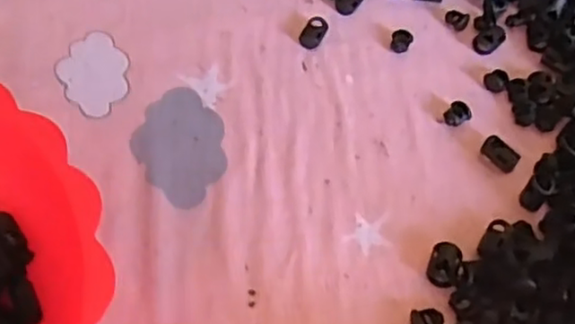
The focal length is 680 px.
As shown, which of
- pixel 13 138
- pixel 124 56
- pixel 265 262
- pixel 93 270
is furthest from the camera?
pixel 124 56

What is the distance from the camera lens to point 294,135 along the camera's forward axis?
38.2 centimetres

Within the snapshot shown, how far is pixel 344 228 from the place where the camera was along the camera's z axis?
35.0cm

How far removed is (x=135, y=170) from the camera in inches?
14.31

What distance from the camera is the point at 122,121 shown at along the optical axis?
38.3 centimetres

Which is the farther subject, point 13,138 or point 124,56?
point 124,56

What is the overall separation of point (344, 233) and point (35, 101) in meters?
0.19

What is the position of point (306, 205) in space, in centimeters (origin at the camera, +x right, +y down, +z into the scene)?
(1.0, 2.3, 35.5)

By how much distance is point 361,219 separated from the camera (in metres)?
0.35

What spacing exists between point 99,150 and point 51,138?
0.08 m

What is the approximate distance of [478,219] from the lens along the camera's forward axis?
1.157ft

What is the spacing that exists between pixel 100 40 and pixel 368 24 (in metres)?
0.17

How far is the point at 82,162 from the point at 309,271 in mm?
137

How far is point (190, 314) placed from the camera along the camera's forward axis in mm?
319

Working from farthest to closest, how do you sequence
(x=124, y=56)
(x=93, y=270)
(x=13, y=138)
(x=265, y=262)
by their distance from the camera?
(x=124, y=56) → (x=265, y=262) → (x=13, y=138) → (x=93, y=270)

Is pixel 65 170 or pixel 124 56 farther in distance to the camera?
pixel 124 56

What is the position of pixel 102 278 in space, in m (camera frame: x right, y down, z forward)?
(-0.071, 0.045, 0.257)

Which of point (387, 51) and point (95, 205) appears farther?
point (387, 51)

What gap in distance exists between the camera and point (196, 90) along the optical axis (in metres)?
0.40

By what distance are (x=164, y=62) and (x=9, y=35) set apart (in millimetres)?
101

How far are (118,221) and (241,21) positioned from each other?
0.16m

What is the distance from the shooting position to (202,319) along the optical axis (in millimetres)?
318

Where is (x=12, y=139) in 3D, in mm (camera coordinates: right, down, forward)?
(-126, -10, 302)
